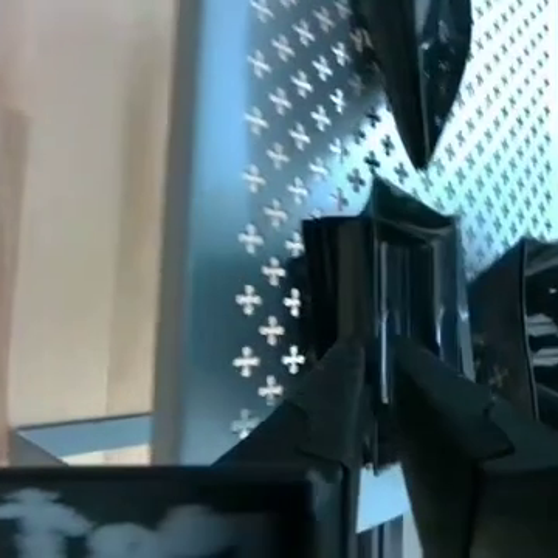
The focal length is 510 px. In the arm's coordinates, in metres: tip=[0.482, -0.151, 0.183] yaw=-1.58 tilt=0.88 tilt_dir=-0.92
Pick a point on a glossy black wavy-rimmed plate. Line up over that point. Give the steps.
Glossy black wavy-rimmed plate: pixel (386, 295)
Where the gripper would land: (276, 361)
Error right in the image ≈ 0.017 m
Error up in the image ≈ 0.017 m
Image right, in the arm's axes = (cos(yaw), sin(yaw)) = (cos(-1.58), sin(-1.58)) = (-0.009, -1.000)
Image up, in the arm's axes = (-sin(yaw), cos(yaw)) = (1.000, -0.009)
Move = error right * image right + error up * image up = 0.017 * (-0.009, -1.000) + 0.017 * (1.000, -0.009) = (0.017, -0.017) m
Target = tip + move = (0.482, -0.151) + (0.017, -0.017) = (0.499, -0.168) m
Length of the move = sqrt(0.017^2 + (-0.017)^2) = 0.024 m
Lined up already (within 0.02 m)? 0.024 >= 0.02, so no
